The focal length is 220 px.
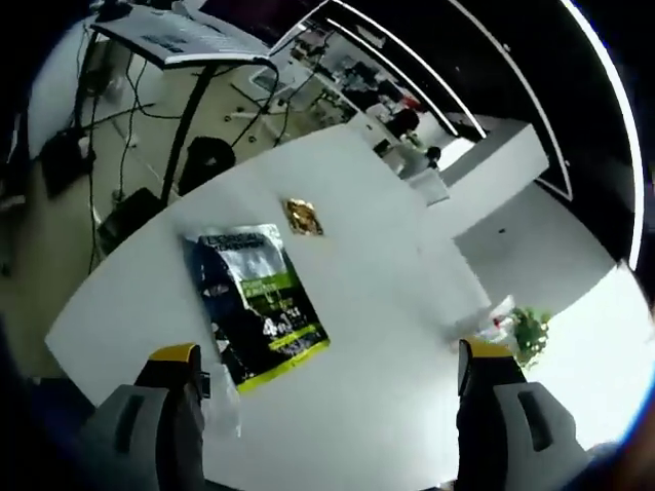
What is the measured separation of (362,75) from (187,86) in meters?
4.13

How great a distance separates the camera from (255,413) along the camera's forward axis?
13.3cm

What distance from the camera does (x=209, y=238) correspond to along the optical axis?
7.76 inches

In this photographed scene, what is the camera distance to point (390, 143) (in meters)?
2.16

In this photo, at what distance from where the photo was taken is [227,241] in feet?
0.69

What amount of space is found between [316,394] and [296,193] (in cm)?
28.6

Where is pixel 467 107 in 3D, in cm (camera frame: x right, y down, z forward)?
(310.6, -308.7, 337.0)

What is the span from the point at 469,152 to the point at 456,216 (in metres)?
0.98

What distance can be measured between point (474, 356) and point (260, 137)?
2167 mm

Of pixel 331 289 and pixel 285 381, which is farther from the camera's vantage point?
pixel 331 289

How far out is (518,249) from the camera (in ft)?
7.16

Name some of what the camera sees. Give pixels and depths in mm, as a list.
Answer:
- white table (389, 256): 443 mm

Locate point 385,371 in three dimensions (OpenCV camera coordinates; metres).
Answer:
(0.078, 0.170, 0.253)

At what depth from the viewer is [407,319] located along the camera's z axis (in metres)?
0.35

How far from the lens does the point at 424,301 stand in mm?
442

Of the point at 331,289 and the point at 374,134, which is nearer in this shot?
the point at 331,289

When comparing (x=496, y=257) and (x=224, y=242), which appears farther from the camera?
(x=496, y=257)

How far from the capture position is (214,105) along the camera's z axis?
155.6 cm
